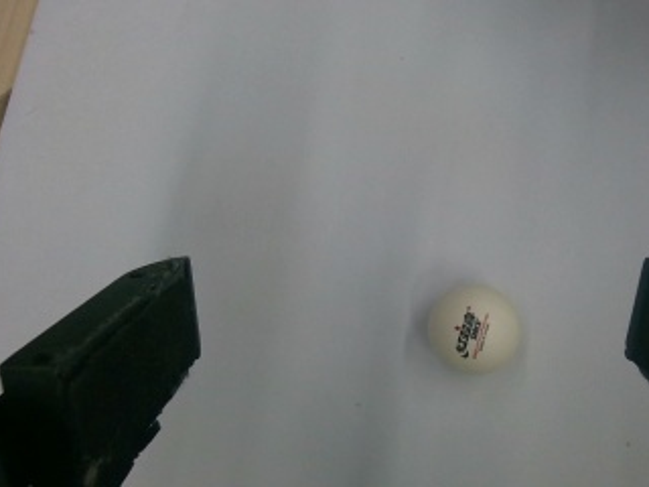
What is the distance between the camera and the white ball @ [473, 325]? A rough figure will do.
18 cm
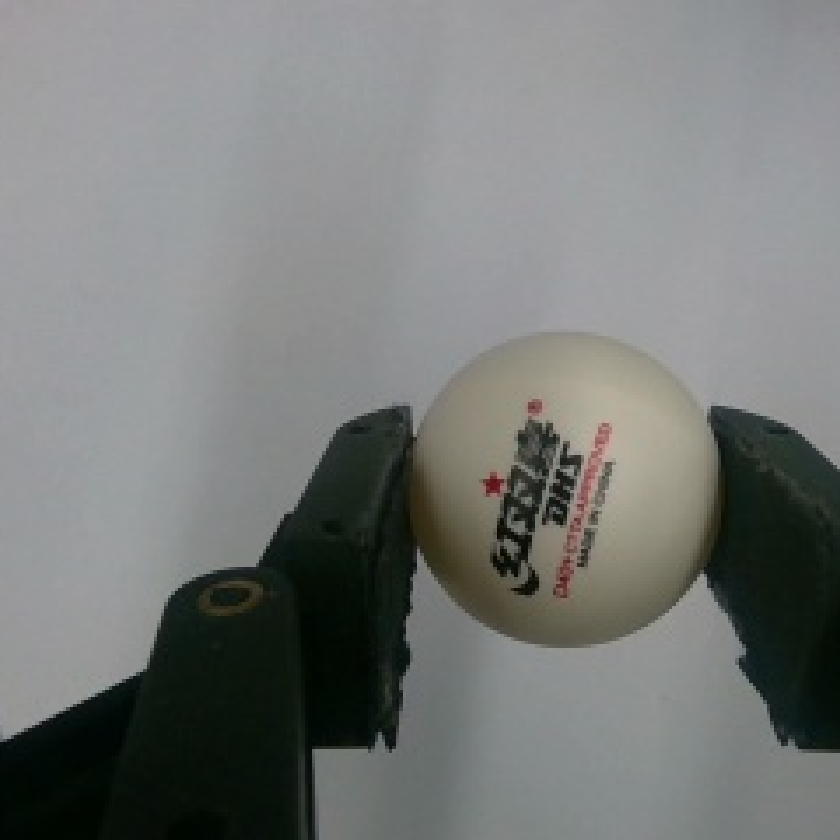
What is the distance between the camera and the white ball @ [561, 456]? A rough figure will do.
7 cm
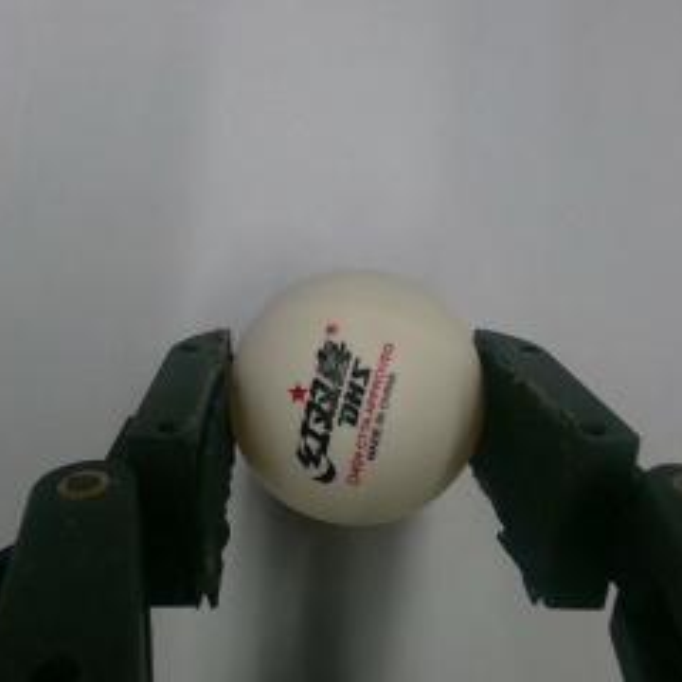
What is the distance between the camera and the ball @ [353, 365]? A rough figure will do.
7 cm
